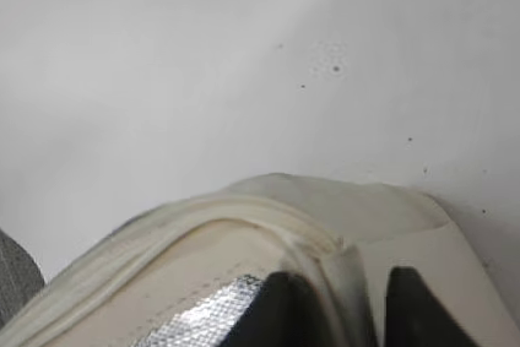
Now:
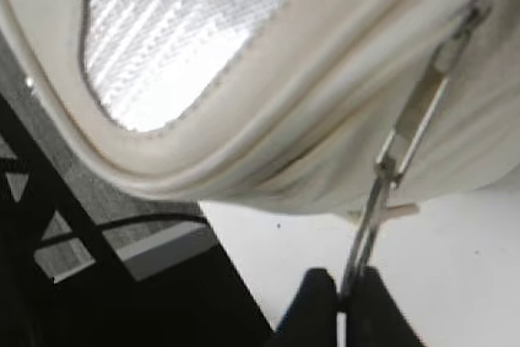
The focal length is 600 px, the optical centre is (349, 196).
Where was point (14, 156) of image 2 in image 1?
out of view
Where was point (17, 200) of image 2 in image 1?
out of view
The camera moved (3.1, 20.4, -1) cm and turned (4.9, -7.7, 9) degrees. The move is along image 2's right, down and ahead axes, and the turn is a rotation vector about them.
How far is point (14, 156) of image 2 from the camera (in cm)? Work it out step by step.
In image 1: out of view, so can't triangulate
Depth ≈ 47.9 cm
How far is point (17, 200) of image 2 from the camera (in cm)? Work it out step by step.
In image 1: out of view, so can't triangulate
Depth ≈ 47.9 cm
